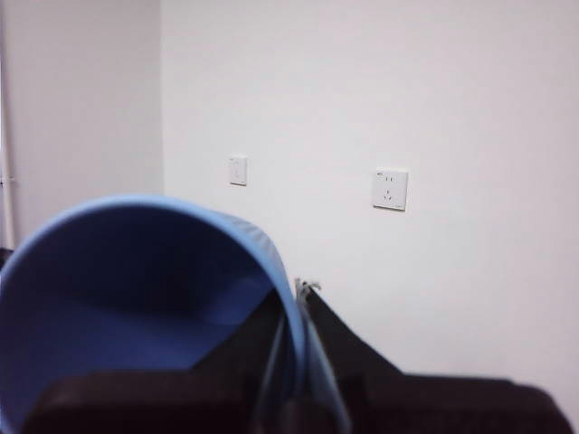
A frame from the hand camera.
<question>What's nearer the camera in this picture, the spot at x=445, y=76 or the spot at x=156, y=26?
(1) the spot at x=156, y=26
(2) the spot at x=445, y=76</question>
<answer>2</answer>
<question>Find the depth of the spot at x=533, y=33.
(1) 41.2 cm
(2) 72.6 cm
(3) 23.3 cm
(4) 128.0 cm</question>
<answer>2</answer>
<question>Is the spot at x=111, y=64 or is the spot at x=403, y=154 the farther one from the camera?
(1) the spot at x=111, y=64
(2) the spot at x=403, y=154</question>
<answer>1</answer>
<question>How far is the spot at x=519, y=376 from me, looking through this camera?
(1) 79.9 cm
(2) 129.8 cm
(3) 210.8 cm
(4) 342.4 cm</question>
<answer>1</answer>
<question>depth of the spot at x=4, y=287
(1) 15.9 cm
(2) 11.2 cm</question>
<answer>2</answer>
